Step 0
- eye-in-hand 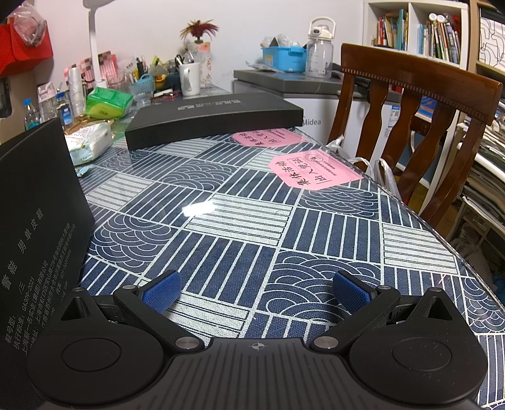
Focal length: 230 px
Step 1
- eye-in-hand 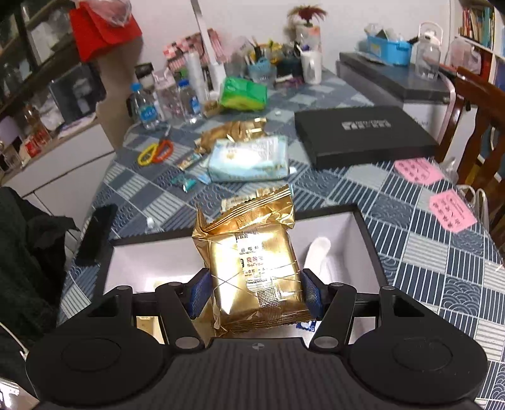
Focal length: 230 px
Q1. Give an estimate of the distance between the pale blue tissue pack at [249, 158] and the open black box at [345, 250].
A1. roughly 25.7 centimetres

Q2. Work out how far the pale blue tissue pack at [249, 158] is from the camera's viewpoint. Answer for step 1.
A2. roughly 44.8 centimetres

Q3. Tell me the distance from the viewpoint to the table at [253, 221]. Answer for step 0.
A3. roughly 20.5 centimetres

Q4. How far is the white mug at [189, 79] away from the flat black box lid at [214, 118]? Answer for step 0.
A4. roughly 49.0 centimetres

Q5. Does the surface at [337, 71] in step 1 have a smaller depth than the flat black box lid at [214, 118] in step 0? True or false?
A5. false

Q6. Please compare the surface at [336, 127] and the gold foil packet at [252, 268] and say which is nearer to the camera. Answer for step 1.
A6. the gold foil packet at [252, 268]

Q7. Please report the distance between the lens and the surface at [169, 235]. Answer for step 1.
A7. roughly 26.9 centimetres

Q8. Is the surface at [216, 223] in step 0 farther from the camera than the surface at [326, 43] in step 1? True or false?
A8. false

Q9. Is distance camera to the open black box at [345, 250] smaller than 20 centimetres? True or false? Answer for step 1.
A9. false

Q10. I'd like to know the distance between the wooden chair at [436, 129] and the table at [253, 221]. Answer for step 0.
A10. roughly 46.7 centimetres

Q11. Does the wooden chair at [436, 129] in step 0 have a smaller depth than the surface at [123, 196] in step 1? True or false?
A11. true

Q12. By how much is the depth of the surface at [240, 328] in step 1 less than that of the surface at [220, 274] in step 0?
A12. 3.9 centimetres

